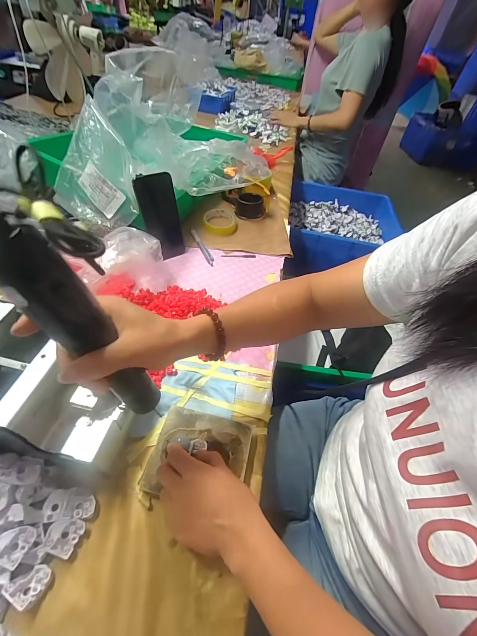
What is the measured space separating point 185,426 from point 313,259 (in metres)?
0.894

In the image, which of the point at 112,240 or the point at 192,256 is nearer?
the point at 112,240

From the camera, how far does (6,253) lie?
15.1 cm

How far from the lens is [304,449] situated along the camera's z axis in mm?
434

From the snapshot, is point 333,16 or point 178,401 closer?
point 178,401

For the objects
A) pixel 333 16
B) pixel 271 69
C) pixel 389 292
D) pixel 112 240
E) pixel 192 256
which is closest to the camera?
pixel 389 292

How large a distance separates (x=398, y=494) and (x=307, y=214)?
128.7cm

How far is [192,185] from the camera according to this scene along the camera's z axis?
68.8 cm

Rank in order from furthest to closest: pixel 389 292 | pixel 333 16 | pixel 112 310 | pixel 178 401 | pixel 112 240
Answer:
pixel 333 16
pixel 112 240
pixel 178 401
pixel 389 292
pixel 112 310

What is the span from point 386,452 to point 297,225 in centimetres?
115.9

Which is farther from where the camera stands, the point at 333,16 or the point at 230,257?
the point at 333,16

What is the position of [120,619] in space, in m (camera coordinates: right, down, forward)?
(-0.115, 0.293, 0.274)

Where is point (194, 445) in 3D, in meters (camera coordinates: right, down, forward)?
(-0.053, 0.155, 0.344)

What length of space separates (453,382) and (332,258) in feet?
3.297

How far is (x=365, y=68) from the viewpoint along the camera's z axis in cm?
126.6

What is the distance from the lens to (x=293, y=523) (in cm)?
45.1

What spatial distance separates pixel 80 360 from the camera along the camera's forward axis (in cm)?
20.2

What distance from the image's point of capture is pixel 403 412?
0.217 metres

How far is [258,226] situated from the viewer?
2.448 ft

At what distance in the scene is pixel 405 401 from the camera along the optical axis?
0.712 ft

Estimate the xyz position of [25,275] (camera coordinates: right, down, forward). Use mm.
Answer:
(-120, -24, 159)

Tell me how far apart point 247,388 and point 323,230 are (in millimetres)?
994

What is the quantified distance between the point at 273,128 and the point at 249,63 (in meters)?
1.288
